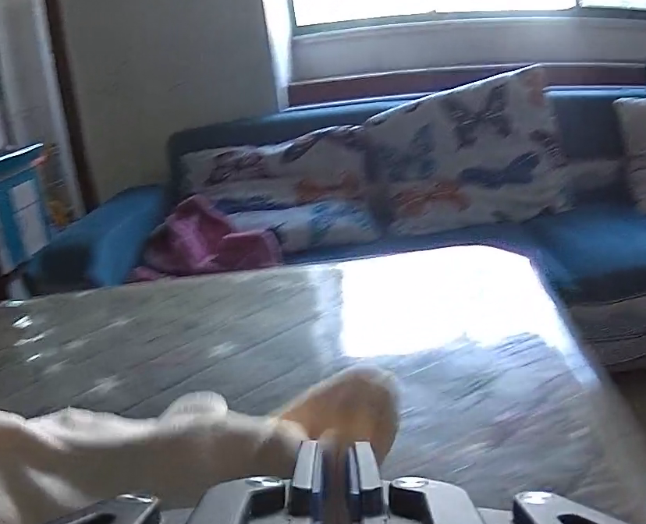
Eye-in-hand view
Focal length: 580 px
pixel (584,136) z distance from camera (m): 1.816
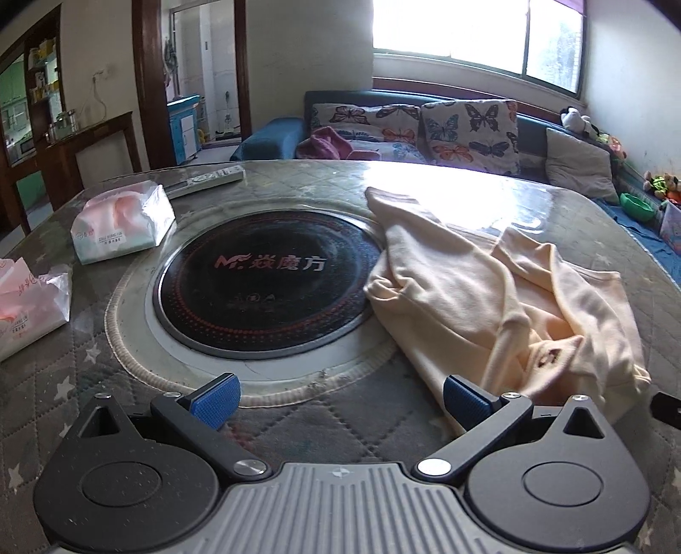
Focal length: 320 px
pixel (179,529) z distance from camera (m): 0.040
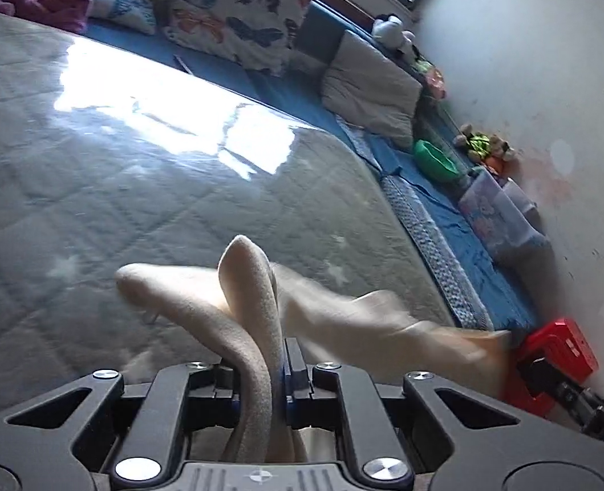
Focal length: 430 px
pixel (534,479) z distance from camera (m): 0.053
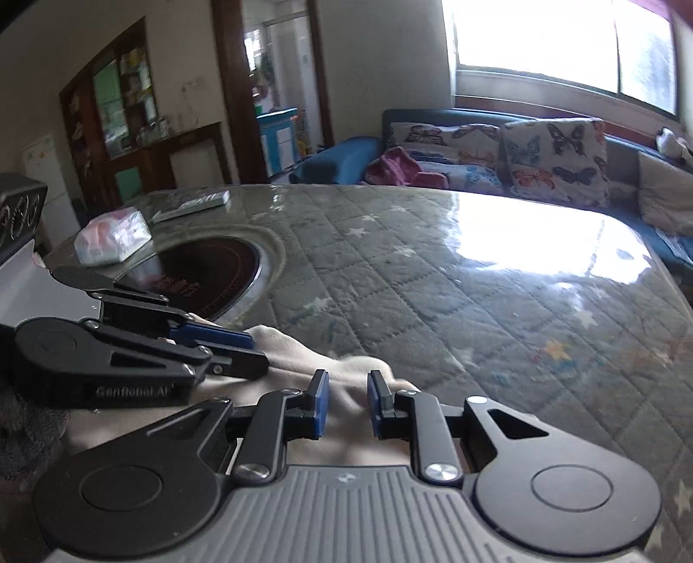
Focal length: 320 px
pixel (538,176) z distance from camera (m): 1.331
